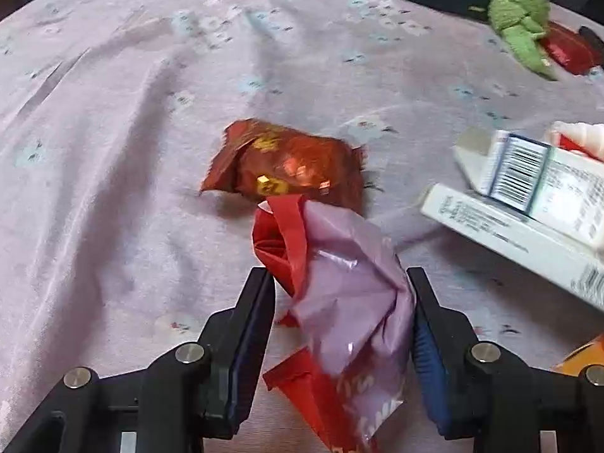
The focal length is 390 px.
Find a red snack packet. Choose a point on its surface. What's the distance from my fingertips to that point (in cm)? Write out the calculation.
Where the fingertips would meet: pixel (337, 279), depth ≈ 13.1 cm
Red snack packet: pixel (261, 160), depth ≈ 15.9 cm
Ahead = object depth − fingertip depth = 15.9 − 13.1 = 2.8 cm
Right of the fingertips ≈ -3.1 cm
Down from the fingertips ≈ -4.2 cm
Distance = √(ahead² + right² + down²) = √(2.8² + (-3.1)² + (-4.2)²) = 5.9 cm
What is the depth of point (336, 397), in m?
0.090
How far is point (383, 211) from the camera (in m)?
0.186
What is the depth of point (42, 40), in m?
0.251
